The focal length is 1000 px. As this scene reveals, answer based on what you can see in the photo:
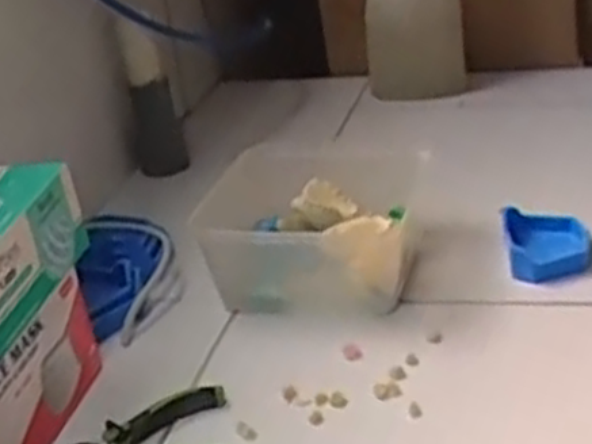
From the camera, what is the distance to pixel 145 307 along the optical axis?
0.747 meters

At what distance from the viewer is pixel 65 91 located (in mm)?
851

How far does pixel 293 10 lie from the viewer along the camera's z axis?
3.607ft

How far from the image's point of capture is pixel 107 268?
75.3 centimetres

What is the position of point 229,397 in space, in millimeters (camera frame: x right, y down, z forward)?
(-42, 112, 635)

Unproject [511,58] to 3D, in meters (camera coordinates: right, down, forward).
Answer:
(0.246, -0.186, 1.125)

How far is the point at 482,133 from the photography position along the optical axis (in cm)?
107.1

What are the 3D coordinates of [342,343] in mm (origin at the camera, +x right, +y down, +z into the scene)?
(31, 82, 671)

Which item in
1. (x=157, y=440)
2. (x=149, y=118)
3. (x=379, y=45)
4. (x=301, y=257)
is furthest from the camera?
(x=379, y=45)

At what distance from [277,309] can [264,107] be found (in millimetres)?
377

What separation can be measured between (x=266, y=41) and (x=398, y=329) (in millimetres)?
537

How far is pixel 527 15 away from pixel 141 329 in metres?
0.566

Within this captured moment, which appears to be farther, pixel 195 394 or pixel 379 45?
pixel 379 45

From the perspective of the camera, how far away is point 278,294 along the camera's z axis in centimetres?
71.0

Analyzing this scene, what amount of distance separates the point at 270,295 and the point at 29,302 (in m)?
0.182

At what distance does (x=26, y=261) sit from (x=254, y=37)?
0.597 metres

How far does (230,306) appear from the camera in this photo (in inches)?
28.49

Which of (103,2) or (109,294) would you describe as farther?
(103,2)

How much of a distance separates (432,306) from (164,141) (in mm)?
367

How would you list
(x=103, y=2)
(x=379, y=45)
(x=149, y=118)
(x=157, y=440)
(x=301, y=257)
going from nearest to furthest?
(x=157, y=440), (x=301, y=257), (x=103, y=2), (x=149, y=118), (x=379, y=45)

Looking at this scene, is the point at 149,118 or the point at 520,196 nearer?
the point at 149,118

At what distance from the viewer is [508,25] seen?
3.526 feet

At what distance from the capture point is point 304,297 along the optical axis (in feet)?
2.317
